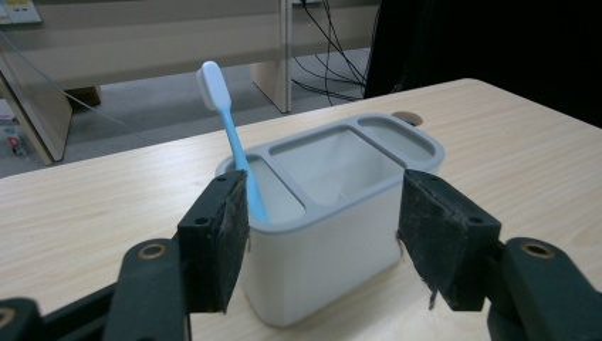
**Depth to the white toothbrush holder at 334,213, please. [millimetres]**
around 162 millimetres

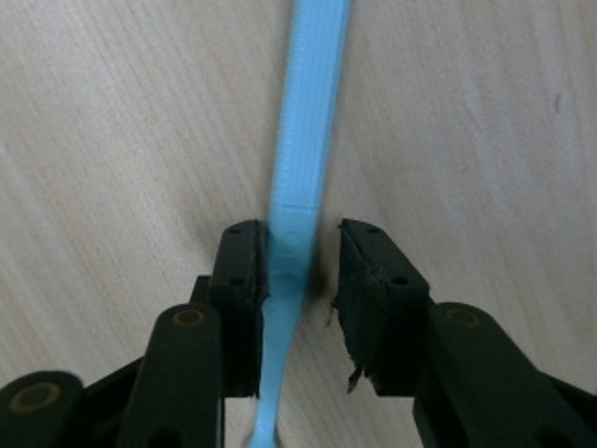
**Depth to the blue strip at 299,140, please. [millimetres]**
around 98 millimetres

